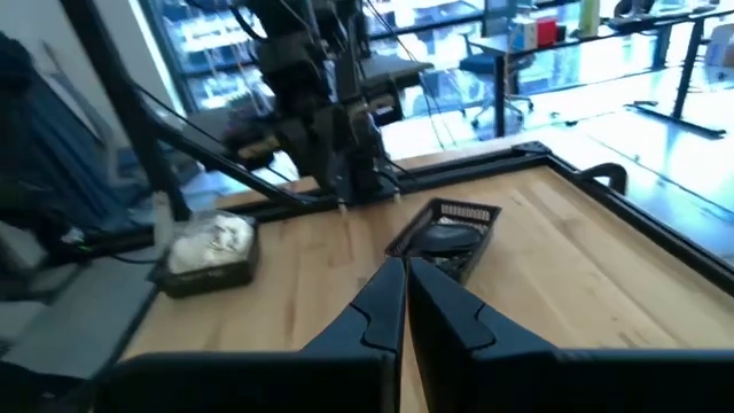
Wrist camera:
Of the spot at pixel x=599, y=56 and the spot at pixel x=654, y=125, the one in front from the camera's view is the spot at pixel x=654, y=125.
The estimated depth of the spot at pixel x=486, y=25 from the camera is 329 cm.
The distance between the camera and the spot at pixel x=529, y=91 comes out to 368 cm.
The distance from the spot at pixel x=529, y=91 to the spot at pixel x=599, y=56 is 73 cm.
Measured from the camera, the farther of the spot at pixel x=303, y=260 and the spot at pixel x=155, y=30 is the spot at pixel x=155, y=30.
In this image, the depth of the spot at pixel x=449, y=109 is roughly 363 cm.
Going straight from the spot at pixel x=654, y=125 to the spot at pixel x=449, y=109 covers 166 cm.
